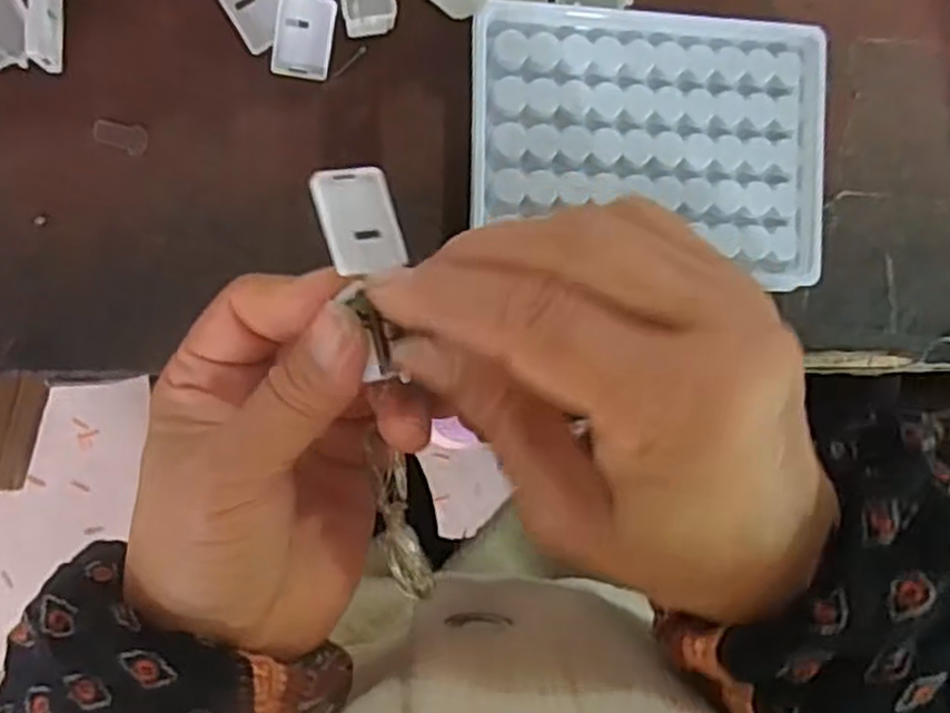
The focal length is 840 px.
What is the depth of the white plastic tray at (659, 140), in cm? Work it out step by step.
Opposite edges: (470, 140), (825, 140)
Physical span ≈ 13.1 cm
Apparent span = 825 − 470 = 355 px
Distance from the camera = focal length × physical span / apparent span = 840 × 13.1 / 355 = 31.0 cm
